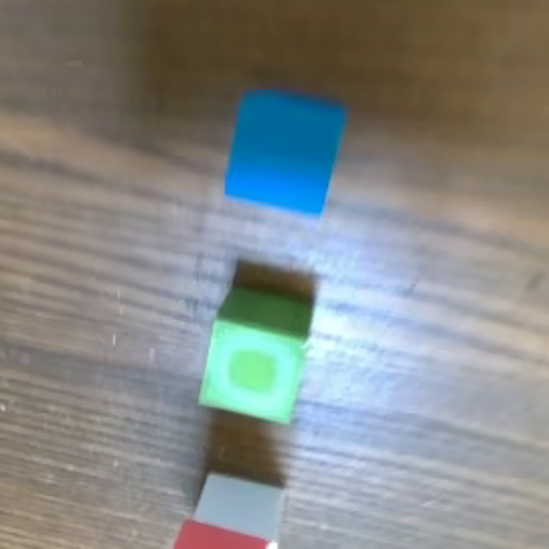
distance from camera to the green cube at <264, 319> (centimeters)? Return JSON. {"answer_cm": 18.3}
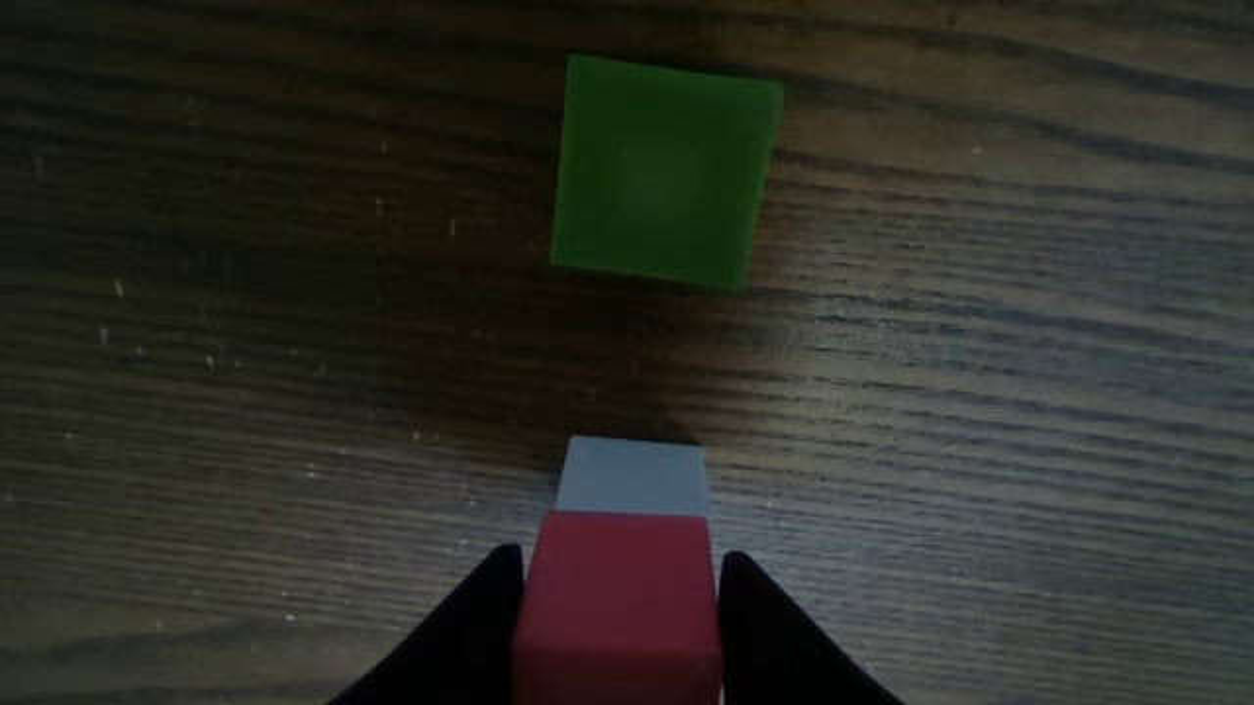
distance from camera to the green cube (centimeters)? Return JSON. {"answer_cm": 7.7}
